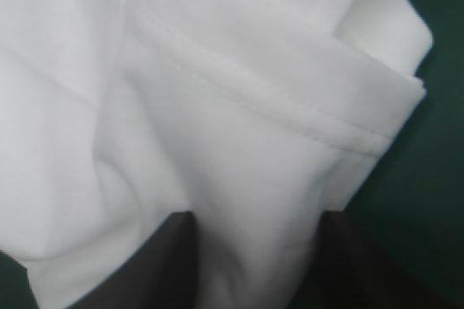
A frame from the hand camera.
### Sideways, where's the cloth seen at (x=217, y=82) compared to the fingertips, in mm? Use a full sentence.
The off-center distance of the cloth seen at (x=217, y=82) from the gripper centerline is 10 mm left.

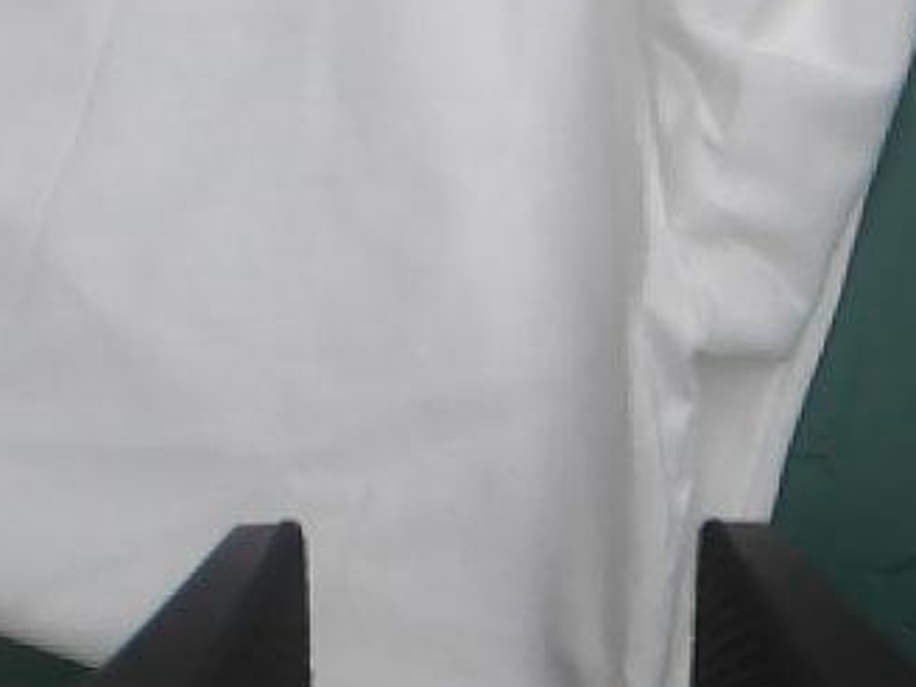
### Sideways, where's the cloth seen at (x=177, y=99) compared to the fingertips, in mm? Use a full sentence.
The off-center distance of the cloth seen at (x=177, y=99) from the gripper centerline is 65 mm left.

